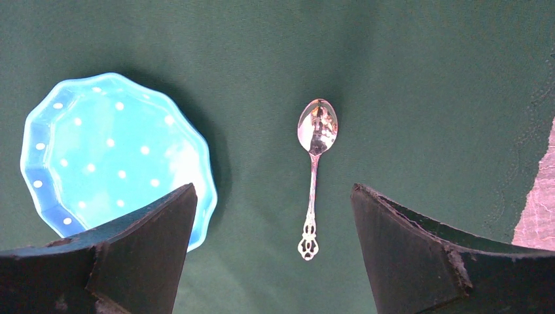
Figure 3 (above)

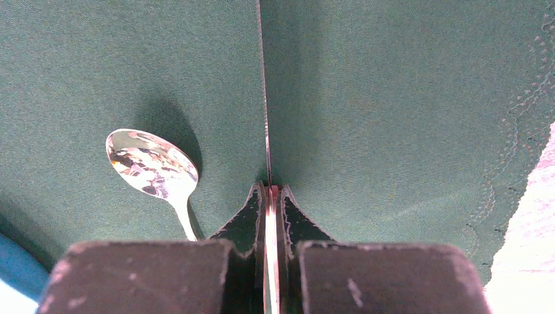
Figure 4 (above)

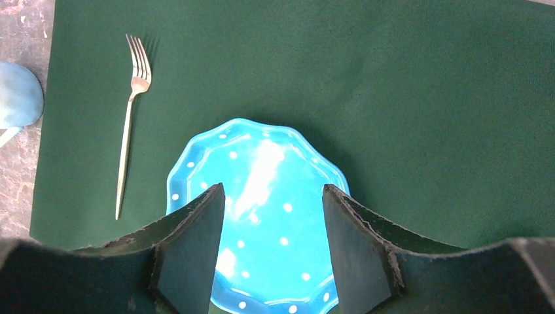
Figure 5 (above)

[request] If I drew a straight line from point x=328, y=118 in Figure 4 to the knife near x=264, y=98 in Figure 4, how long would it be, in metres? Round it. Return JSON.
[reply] {"result_m": 0.03}
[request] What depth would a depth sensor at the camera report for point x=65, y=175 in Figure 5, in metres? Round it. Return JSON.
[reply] {"result_m": 0.38}
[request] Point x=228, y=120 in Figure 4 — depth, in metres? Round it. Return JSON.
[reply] {"result_m": 0.13}
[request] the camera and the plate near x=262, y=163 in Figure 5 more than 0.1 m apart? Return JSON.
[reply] {"result": true}
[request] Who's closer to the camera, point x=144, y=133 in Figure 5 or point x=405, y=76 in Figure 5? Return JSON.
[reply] {"result": "point x=405, y=76 in Figure 5"}
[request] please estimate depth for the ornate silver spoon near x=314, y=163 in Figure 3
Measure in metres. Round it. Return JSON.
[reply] {"result_m": 0.26}
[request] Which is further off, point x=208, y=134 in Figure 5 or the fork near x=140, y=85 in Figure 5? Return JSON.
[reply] {"result": "fork near x=140, y=85 in Figure 5"}
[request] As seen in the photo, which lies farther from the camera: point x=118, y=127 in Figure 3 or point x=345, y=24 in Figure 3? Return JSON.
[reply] {"result": "point x=118, y=127 in Figure 3"}
